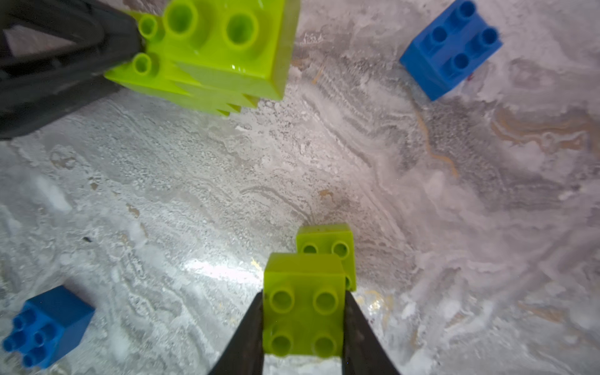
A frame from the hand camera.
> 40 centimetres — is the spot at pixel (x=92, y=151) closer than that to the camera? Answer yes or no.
Yes.
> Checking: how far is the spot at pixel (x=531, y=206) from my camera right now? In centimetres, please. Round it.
12 centimetres.
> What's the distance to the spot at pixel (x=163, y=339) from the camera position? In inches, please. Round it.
6 inches.
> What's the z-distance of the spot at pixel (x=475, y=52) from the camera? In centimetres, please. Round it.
11 centimetres.
